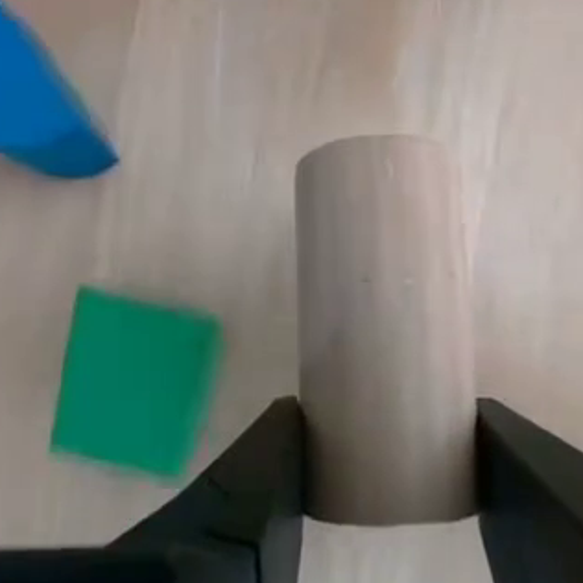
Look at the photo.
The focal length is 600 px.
Prompt: If tape were laid horizontally from the left edge of the picture, which would it reach only using more tape, the plain wood cylinder at (386, 373) or the green block at (144, 347)?
a. the green block
b. the plain wood cylinder
Response: b

Prompt: If the goal is to get the plain wood cylinder at (386, 373) nearer the photo's vertical midline, should I tap its left or right side?
a. left
b. right
Response: b

Prompt: Which half of the photo should I crop off to remove the green block at (144, 347), left or right?
a. left
b. right
Response: a

